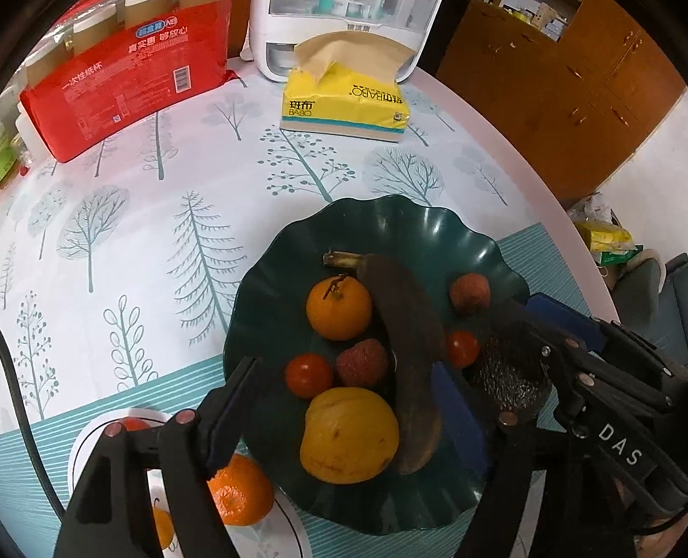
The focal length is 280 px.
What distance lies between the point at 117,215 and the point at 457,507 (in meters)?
0.358

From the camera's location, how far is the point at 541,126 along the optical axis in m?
1.081

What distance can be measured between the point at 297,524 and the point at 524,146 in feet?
6.109

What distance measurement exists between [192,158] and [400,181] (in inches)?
8.33

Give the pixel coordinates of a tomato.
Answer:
[130,424]

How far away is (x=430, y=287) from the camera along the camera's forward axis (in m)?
0.202

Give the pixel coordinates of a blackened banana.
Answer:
(408,319)

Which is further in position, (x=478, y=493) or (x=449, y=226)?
(x=449, y=226)

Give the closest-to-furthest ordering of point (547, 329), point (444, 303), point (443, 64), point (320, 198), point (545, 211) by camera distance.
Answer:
point (547, 329) → point (444, 303) → point (320, 198) → point (545, 211) → point (443, 64)

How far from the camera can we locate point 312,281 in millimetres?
185

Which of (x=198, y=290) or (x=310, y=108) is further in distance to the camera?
(x=310, y=108)

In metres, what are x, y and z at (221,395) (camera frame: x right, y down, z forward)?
(-0.042, 0.040, 0.082)

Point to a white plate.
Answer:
(90, 448)

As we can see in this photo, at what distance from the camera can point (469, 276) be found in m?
0.186

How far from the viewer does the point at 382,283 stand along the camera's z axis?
168mm

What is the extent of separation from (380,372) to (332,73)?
27.3cm

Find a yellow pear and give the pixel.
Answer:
(348, 435)

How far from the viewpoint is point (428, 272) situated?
8.16 inches

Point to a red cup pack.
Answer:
(126, 69)

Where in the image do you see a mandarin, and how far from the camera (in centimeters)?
(238,490), 10.0 centimeters

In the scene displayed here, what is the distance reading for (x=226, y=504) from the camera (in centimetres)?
9.5

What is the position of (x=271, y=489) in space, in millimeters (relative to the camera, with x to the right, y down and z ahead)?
(-39, 113, 112)

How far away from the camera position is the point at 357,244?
0.659 feet
